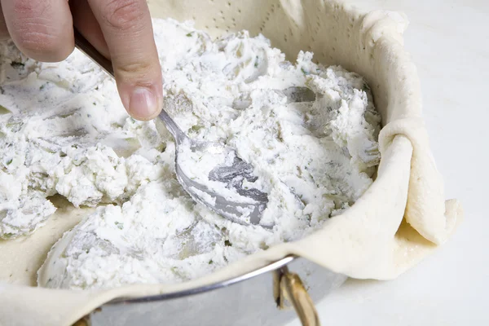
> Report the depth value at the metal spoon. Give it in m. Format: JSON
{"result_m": 0.332}
